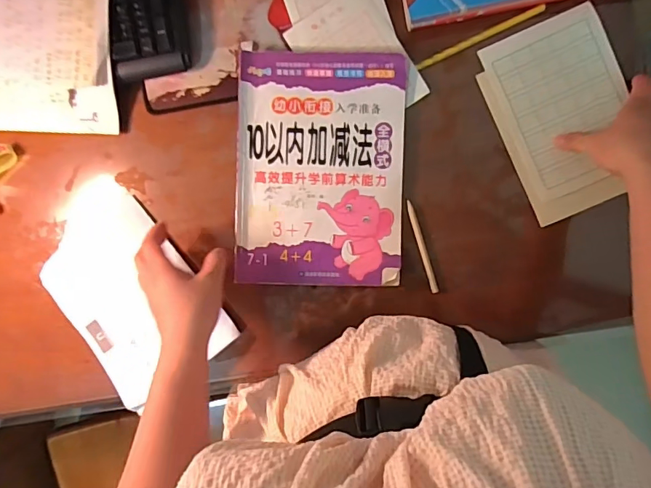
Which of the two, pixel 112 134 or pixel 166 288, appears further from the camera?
pixel 112 134

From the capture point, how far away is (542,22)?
0.499 meters

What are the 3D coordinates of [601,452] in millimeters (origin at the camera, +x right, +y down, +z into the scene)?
(134, 101, 222)

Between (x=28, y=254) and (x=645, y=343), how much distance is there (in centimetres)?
63.8

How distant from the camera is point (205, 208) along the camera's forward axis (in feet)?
1.767

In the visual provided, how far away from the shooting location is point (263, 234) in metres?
0.516

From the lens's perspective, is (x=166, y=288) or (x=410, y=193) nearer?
(x=166, y=288)

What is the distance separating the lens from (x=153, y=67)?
51.2cm

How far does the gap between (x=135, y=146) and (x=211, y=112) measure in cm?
9.9

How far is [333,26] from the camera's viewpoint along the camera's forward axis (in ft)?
1.690

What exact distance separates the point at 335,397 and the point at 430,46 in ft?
1.284

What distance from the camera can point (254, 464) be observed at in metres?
0.250

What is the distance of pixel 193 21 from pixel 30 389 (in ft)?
1.628

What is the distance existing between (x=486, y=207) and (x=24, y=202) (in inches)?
21.77

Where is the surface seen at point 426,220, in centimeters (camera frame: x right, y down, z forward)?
(11.6, -2.8, 52.4)

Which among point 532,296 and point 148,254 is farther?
point 532,296

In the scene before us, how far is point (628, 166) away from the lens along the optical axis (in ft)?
1.308

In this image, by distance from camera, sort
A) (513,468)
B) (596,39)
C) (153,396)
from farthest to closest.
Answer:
(596,39) → (153,396) → (513,468)

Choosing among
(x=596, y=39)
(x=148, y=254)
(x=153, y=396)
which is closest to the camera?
(x=153, y=396)

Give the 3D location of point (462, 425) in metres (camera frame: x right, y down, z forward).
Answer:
(0.071, 0.094, 0.237)

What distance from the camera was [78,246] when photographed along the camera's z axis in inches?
21.58

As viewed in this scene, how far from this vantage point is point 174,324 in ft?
1.349

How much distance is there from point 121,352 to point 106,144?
0.811 ft
